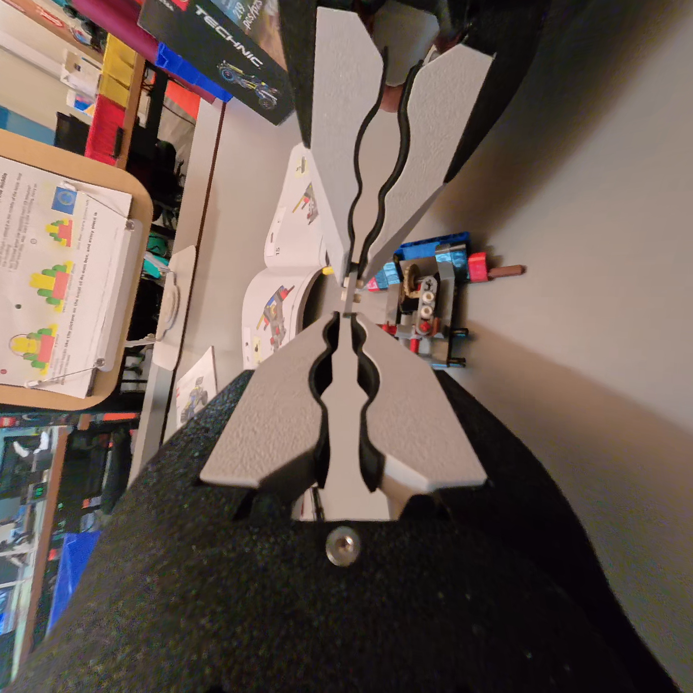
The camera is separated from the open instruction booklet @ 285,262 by 29.5 centimeters.
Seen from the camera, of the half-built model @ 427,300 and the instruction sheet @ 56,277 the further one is the instruction sheet.
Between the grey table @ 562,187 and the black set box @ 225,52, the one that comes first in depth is the grey table.
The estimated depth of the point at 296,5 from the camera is 9.7 centimeters.
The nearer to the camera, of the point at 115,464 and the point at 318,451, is the point at 318,451.
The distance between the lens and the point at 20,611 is 147.2 centimeters.
